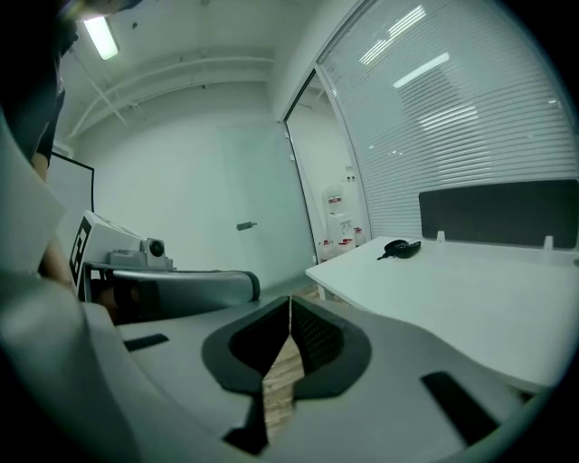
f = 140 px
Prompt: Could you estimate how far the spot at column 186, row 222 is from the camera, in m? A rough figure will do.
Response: 1.3 m

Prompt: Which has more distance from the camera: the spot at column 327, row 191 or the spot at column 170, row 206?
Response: the spot at column 327, row 191

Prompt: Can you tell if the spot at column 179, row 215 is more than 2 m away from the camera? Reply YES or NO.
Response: NO

